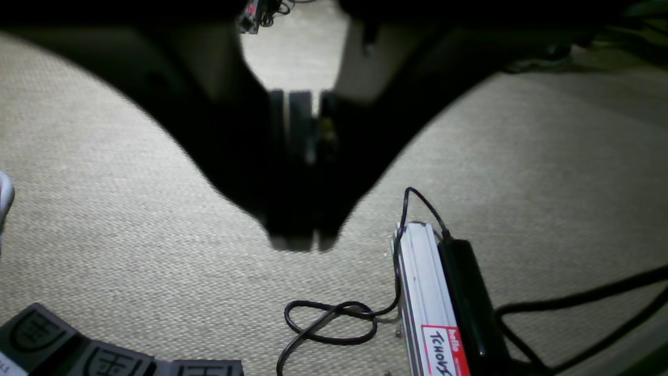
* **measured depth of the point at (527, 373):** 0.522 m
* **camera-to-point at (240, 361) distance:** 0.507 m
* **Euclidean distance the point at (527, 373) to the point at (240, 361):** 0.371 m
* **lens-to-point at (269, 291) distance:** 0.624 m
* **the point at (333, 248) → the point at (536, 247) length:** 0.376 m
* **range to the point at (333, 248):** 0.700 m
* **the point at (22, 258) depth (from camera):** 0.603 m
